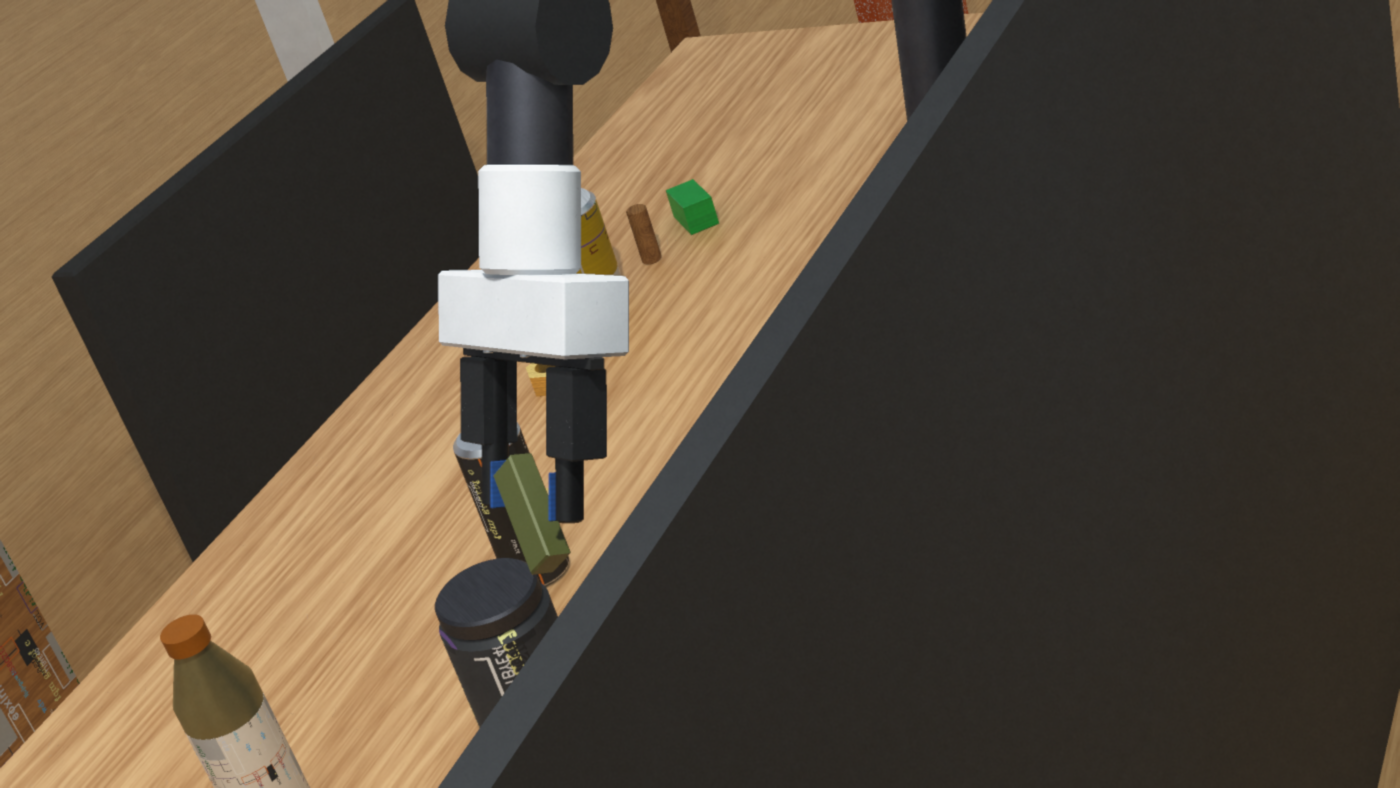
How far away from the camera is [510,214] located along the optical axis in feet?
3.278

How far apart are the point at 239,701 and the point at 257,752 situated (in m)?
0.042

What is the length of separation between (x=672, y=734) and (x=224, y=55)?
4811 millimetres

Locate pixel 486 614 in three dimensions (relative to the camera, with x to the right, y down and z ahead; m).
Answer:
(-0.138, 0.143, 1.295)

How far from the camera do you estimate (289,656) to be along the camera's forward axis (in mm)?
1565

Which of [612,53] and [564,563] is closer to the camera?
[564,563]

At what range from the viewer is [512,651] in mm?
1300

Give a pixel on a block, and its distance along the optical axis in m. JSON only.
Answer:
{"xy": [531, 514], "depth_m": 1.026}

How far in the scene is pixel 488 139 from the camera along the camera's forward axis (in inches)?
39.81

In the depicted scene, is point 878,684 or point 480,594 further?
point 480,594

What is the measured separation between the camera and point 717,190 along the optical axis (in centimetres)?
207.8

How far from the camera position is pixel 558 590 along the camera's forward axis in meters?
1.543

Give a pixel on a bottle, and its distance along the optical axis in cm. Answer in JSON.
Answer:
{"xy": [226, 713], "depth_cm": 131.1}

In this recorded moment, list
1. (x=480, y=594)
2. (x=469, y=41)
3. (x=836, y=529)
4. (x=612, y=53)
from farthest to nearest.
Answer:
1. (x=612, y=53)
2. (x=480, y=594)
3. (x=469, y=41)
4. (x=836, y=529)

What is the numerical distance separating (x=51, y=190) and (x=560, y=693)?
4376 millimetres

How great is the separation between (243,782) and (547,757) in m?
0.705

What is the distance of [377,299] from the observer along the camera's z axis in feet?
10.125

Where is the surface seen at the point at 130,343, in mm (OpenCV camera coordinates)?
(-749, -66, 2629)

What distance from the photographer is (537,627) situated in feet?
4.288
